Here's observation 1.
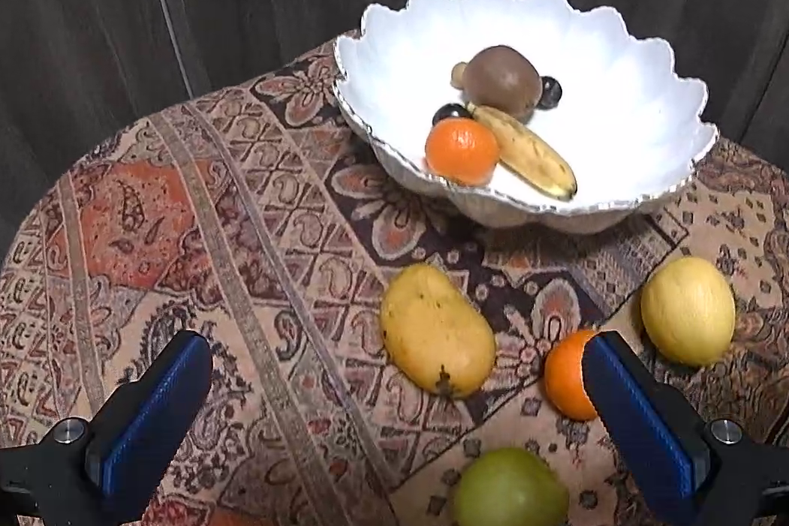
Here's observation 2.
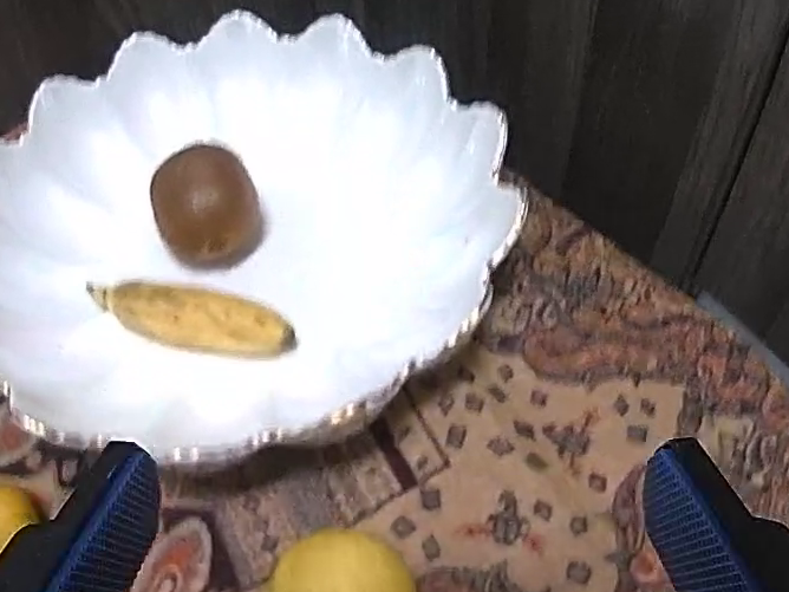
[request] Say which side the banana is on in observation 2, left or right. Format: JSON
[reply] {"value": "left"}
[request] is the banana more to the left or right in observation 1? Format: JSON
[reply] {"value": "right"}
